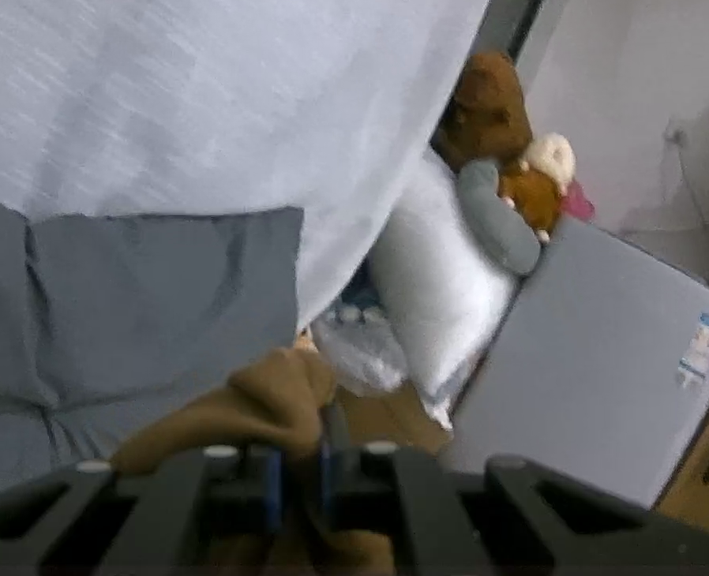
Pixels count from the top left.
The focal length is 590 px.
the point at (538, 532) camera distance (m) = 0.07
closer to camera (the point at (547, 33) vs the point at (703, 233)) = point at (703, 233)
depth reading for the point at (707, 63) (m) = 1.40
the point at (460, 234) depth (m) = 1.13
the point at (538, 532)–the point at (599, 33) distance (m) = 1.81
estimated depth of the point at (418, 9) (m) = 0.95
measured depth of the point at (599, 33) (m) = 1.53
